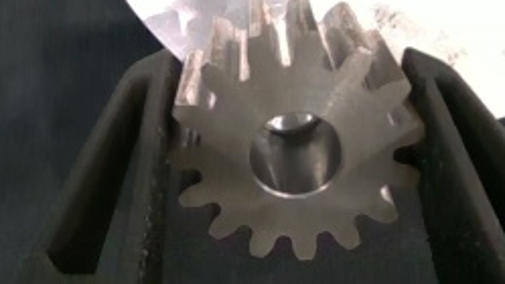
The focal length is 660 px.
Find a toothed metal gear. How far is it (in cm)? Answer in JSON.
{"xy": [291, 151], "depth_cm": 11.7}
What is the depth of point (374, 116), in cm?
10.3
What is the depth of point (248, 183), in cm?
11.0
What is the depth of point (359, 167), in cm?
10.7
